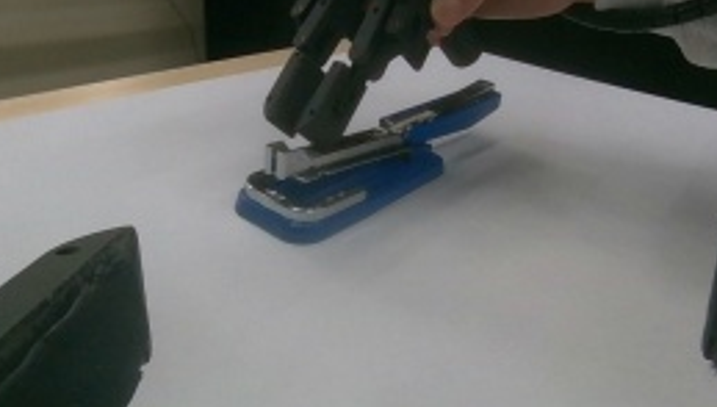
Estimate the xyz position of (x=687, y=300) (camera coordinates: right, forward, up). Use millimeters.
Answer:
(160, 288, -47)

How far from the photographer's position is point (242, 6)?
1539mm

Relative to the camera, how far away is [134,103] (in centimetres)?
43.5

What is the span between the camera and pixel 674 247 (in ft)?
1.09

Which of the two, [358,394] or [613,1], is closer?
[358,394]

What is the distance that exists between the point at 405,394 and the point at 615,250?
16.8 centimetres

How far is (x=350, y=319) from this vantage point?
0.25 metres

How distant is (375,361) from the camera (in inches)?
9.10

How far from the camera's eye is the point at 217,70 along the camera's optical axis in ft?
1.85

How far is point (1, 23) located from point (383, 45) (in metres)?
1.42

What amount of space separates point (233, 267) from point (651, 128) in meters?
0.40

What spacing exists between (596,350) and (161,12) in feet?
5.38

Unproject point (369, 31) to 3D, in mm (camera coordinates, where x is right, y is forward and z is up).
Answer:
(5, 293, 83)

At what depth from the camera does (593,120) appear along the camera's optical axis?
0.51 metres

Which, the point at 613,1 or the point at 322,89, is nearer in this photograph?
the point at 322,89

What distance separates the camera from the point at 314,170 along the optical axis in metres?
0.31

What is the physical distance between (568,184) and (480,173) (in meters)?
0.06

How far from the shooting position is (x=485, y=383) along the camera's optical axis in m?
0.23

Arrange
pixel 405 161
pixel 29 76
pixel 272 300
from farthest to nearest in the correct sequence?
1. pixel 29 76
2. pixel 405 161
3. pixel 272 300

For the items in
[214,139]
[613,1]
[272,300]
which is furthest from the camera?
[214,139]

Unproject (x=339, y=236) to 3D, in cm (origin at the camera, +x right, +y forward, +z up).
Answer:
(-1.0, 30.8, -1.7)

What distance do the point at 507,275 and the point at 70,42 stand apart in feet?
4.99

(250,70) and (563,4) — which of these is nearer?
(563,4)
